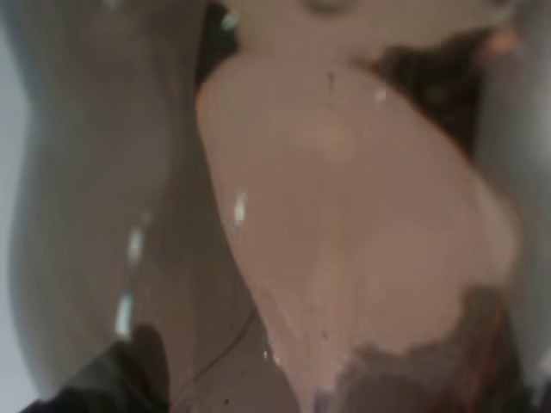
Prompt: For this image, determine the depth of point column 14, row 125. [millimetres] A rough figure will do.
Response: Roughly 308 mm

